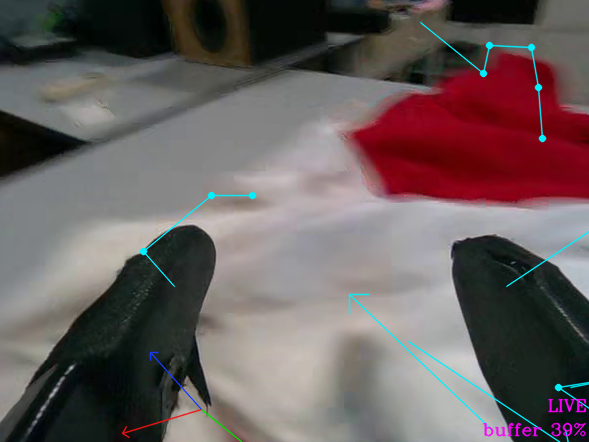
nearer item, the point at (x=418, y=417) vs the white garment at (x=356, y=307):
The point at (x=418, y=417)
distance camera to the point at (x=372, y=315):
16.0 cm
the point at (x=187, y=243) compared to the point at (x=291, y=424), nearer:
The point at (x=187, y=243)
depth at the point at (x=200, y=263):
9.4 cm
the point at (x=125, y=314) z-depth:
6.3 cm
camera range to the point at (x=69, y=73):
77.1 cm
